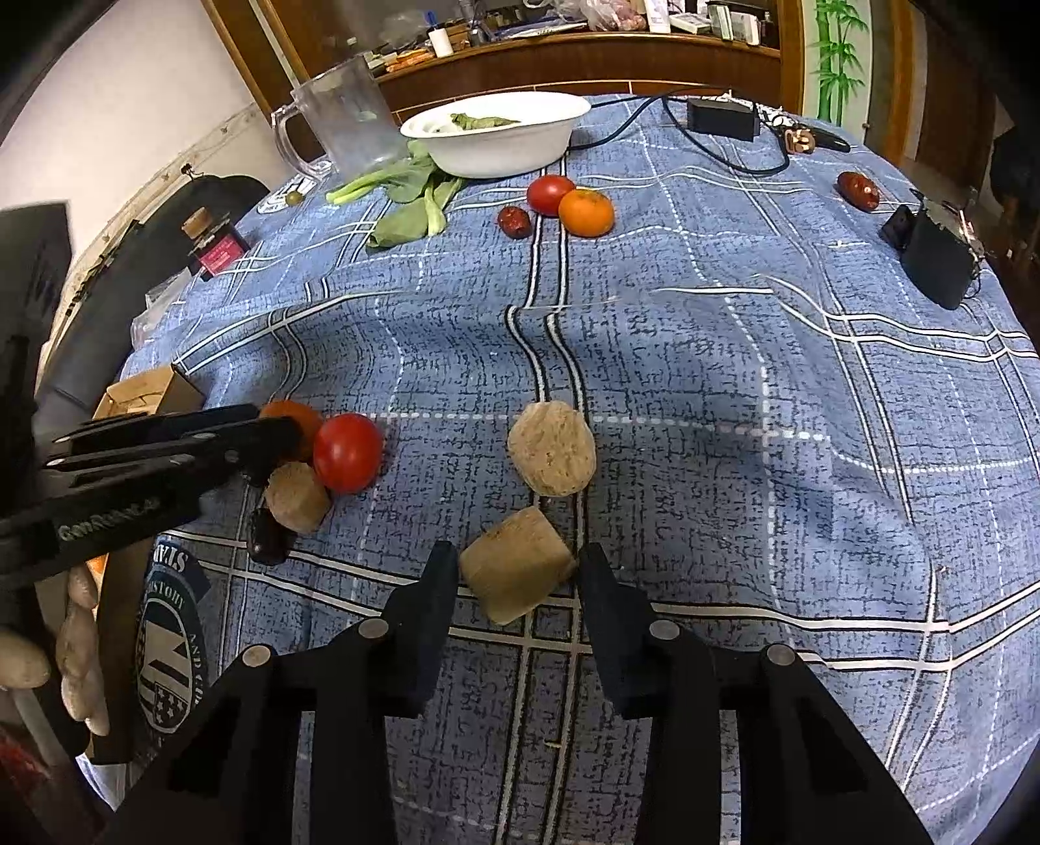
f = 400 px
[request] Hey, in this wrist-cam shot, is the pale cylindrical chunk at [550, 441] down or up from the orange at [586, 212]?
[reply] down
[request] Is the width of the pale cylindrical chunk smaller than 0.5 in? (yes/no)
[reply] no
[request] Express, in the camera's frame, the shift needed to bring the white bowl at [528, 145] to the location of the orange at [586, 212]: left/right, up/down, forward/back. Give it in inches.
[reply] 1.2 in to the right, 3.3 in down and 1.2 in back
